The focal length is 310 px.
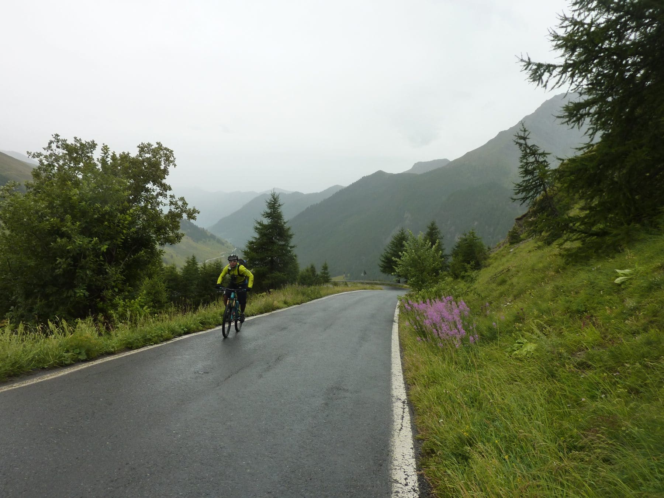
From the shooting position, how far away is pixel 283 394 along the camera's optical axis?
14.8 feet

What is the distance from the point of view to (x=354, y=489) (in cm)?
262

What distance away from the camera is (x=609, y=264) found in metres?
5.93

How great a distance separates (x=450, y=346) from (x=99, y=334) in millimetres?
8746

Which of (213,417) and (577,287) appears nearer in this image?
(213,417)

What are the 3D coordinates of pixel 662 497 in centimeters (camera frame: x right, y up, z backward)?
(200, -150, -188)

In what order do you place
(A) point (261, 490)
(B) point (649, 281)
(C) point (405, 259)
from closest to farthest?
1. (A) point (261, 490)
2. (B) point (649, 281)
3. (C) point (405, 259)

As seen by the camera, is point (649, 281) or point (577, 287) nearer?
point (649, 281)

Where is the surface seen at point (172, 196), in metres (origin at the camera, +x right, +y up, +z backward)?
(-9.57, 3.13, -18.58)

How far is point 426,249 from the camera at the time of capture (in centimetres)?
1612

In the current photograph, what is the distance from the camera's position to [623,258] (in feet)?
18.8

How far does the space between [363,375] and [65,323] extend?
643 centimetres

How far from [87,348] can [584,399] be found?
7607 mm

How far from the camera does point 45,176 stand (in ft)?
57.7

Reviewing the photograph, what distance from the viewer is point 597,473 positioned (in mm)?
2283

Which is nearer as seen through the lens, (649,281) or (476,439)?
(476,439)

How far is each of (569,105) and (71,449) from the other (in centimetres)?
1031

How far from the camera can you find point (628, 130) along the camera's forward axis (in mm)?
5992

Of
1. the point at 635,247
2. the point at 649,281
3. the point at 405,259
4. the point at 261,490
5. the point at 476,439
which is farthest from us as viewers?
the point at 405,259

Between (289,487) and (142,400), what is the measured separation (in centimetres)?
262

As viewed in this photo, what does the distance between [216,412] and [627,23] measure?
9486 millimetres

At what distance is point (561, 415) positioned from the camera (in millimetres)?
3084

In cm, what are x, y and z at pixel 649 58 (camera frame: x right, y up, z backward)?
(587, 351, -572)
